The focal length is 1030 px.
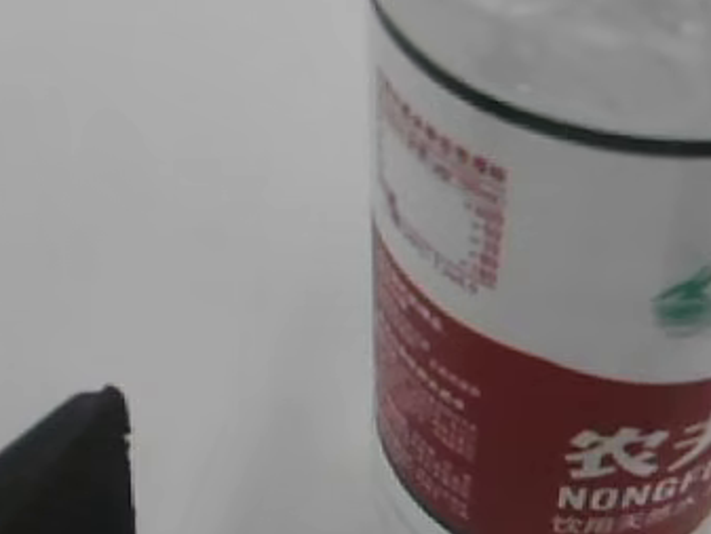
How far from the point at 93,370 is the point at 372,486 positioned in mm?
67

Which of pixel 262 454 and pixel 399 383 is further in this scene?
pixel 262 454

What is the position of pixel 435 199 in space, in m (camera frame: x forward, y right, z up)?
(0.115, 0.009, 0.008)

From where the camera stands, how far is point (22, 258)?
0.829ft

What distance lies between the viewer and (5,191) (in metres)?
0.268

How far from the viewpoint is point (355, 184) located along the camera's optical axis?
265 millimetres

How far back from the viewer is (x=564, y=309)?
115mm

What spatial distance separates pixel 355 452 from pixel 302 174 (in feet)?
0.272

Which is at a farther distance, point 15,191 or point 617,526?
point 15,191

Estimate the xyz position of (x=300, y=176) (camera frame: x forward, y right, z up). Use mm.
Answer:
(268, -14, 23)

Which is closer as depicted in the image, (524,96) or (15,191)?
(524,96)

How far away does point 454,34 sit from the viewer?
98 millimetres

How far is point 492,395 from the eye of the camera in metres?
0.133

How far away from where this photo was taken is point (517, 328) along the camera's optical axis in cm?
12.1

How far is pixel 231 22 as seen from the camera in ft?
1.022

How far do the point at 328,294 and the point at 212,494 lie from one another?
0.054 m

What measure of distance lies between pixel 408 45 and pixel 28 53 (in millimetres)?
226
